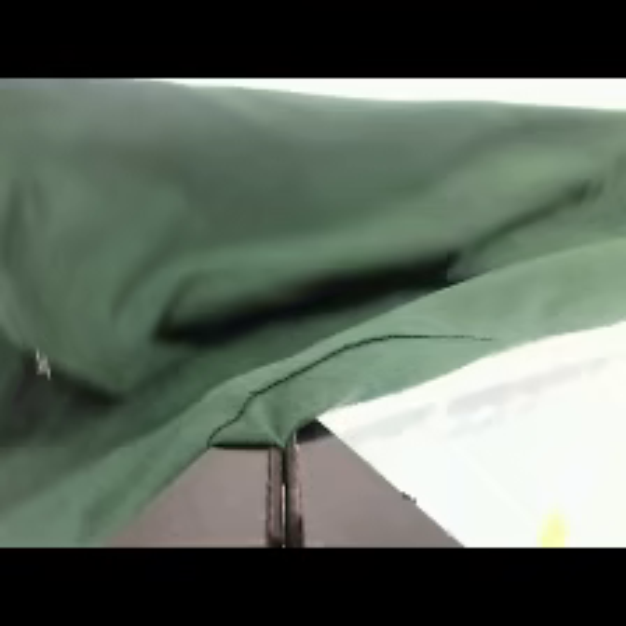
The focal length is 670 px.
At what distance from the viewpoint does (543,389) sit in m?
0.484

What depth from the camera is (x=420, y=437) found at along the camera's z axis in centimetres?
42.0

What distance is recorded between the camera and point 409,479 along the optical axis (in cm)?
41.9

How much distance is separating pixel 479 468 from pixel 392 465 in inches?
3.27

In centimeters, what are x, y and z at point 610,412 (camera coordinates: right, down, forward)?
(25.5, 7.1, 53.7)

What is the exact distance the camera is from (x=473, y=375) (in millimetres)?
441

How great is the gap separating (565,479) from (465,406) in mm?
139

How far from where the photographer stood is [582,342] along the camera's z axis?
1.645 ft

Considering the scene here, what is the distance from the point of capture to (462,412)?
1.440 feet

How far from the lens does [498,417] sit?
0.461m

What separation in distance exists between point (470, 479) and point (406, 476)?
2.45 inches

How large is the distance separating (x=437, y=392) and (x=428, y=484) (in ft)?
0.199

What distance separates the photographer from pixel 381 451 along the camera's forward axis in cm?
40.0

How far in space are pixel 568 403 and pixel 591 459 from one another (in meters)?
0.061

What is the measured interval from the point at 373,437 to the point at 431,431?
0.051m

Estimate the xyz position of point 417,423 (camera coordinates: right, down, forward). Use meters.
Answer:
(0.078, 0.062, 0.416)

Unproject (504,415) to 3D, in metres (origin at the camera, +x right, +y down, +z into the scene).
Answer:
(0.147, 0.063, 0.464)

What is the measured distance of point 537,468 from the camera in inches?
19.42
